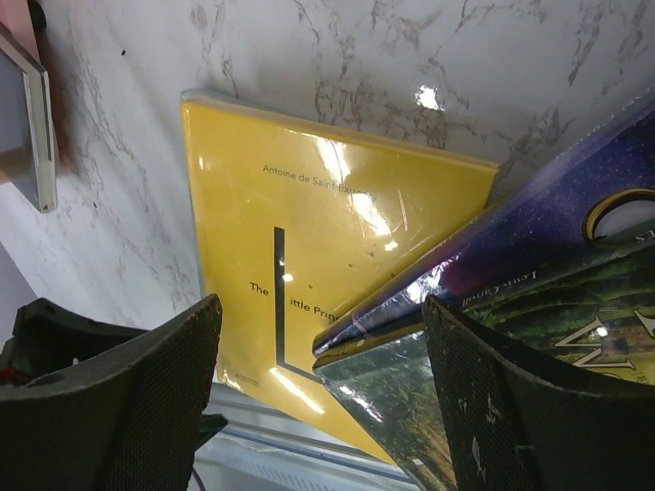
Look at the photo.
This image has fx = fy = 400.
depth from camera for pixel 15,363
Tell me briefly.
The z-distance from the camera to pixel 15,363 is 237 mm.

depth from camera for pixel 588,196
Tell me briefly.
The z-distance from the camera to pixel 588,196 is 118 mm.

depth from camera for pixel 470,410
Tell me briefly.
The z-distance from the camera to pixel 470,410 is 100 mm.

